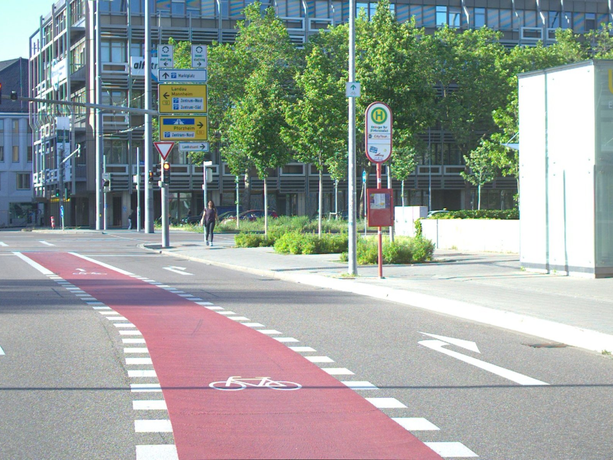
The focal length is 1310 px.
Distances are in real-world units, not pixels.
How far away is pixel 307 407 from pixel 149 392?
4.87 feet

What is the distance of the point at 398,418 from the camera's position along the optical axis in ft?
31.4

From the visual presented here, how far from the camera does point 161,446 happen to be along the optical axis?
331 inches

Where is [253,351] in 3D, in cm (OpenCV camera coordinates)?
(-56, 128, 1393)

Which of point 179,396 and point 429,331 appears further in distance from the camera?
point 429,331

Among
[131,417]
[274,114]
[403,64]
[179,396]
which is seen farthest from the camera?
[274,114]

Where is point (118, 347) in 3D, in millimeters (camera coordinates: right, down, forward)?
(-2026, 1254, 14168)

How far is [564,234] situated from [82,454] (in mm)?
20159

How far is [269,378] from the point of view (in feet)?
38.3

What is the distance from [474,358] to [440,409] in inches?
136

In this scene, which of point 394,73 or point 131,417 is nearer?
point 131,417

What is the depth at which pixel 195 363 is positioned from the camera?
12652mm

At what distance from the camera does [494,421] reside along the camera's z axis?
9.54 meters

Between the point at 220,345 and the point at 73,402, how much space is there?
440 centimetres

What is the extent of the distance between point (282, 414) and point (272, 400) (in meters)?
0.61

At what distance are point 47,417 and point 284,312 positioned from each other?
32.4 feet

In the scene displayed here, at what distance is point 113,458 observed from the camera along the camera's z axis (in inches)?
311

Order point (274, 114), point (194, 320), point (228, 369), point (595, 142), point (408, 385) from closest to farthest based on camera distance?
point (408, 385)
point (228, 369)
point (194, 320)
point (595, 142)
point (274, 114)

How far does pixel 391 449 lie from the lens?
833 cm

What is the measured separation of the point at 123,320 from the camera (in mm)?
17406

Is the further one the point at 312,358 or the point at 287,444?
the point at 312,358

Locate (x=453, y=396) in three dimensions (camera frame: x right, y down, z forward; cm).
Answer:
(121, 136, 1083)

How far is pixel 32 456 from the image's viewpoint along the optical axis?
790 centimetres
